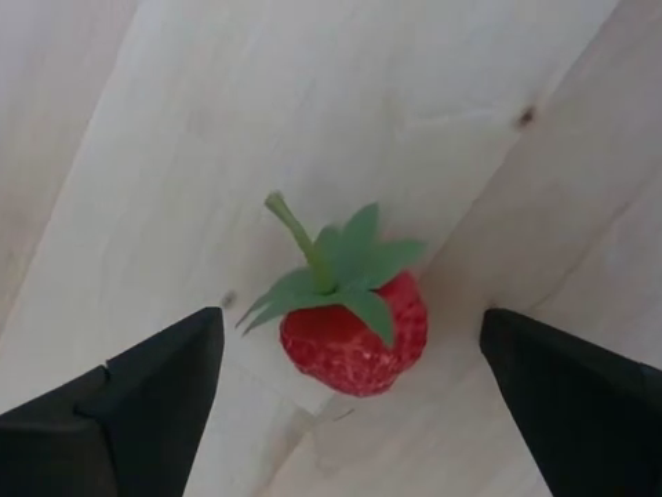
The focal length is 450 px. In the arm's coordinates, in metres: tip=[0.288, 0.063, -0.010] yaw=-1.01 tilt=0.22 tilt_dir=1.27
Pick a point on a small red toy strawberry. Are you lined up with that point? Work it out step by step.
Small red toy strawberry: pixel (353, 327)
Where the gripper would land: (360, 330)
Gap right in the picture ≈ 0.000 m
Gap up in the picture ≈ 0.007 m
Picture right, in the arm's axes = (cos(yaw), sin(yaw)) = (cos(-1.01), sin(-1.01)) = (0.532, -0.847)
Picture up, in the arm's axes = (-sin(yaw), cos(yaw)) = (0.847, 0.532)
Move = gap right * picture right + gap up * picture up = 0.000 * (0.532, -0.847) + 0.007 * (0.847, 0.532) = (0.006, 0.004) m
Target = tip + move = (0.288, 0.063) + (0.006, 0.004) = (0.294, 0.067) m
Distance to move = sqrt(0.006^2 + 0.004^2) = 0.007 m
Lined up (within 0.02 m)? 0.007 < 0.02, so yes
